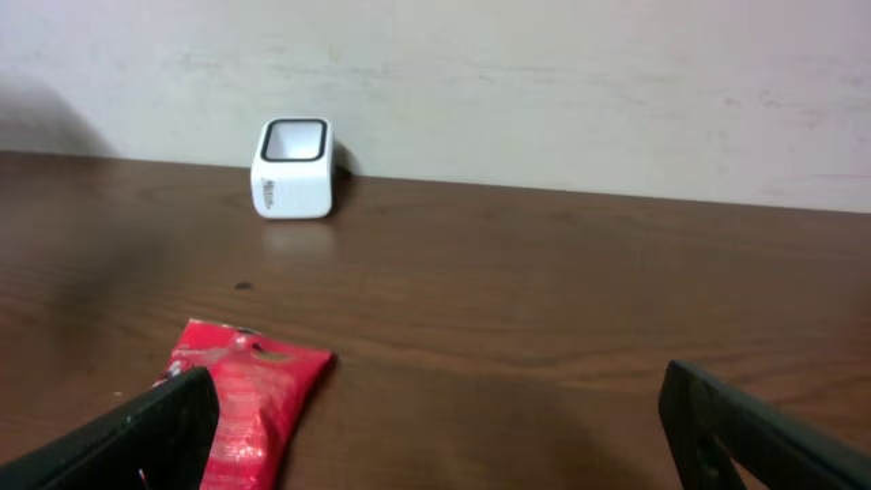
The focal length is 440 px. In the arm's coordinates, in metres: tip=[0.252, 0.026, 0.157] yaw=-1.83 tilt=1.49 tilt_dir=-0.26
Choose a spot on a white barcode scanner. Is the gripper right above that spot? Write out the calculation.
White barcode scanner: at (291, 168)
Spot straight below the gripper: below the picture
Gap right in the picture ~ -0.154 m
Gap up in the picture ~ 0.391 m
Picture right, in the arm's axes = (cos(yaw), sin(yaw)) = (cos(-1.83), sin(-1.83)) = (-0.256, -0.967)
Picture up, in the arm's axes = (-sin(yaw), cos(yaw)) = (0.967, -0.256)
Move = gap right * picture right + gap up * picture up = -0.154 * (-0.256, -0.967) + 0.391 * (0.967, -0.256) = (0.418, 0.049) m
Goal = tip + move = (0.252, 0.026) + (0.418, 0.049) = (0.670, 0.075) m
Distance to move = sqrt(0.418**2 + 0.049**2) = 0.421 m
Lined up (within 0.02 m)? 0.421 >= 0.02, so no
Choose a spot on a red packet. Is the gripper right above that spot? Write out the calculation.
Red packet: at (264, 369)
Spot straight below the gripper: below the picture
Gap right in the picture ~ -0.103 m
Gap up in the picture ~ 0.132 m
Picture right, in the arm's axes = (cos(yaw), sin(yaw)) = (cos(-1.83), sin(-1.83)) = (-0.256, -0.967)
Picture up, in the arm's axes = (-sin(yaw), cos(yaw)) = (0.967, -0.256)
Move = gap right * picture right + gap up * picture up = -0.103 * (-0.256, -0.967) + 0.132 * (0.967, -0.256) = (0.154, 0.066) m
Goal = tip + move = (0.252, 0.026) + (0.154, 0.066) = (0.406, 0.092) m
Distance to move = sqrt(0.154**2 + 0.066**2) = 0.168 m
Lined up (within 0.02 m)? 0.168 >= 0.02, so no
